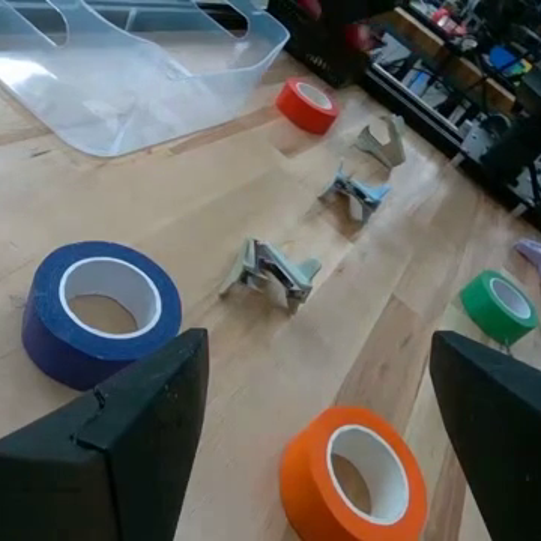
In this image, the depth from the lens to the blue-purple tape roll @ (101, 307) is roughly 22.6 centimeters.
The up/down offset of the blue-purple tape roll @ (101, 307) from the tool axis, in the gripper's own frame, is 3.6 centimeters down.
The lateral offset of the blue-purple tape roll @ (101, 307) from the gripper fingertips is 9.2 centimeters left.
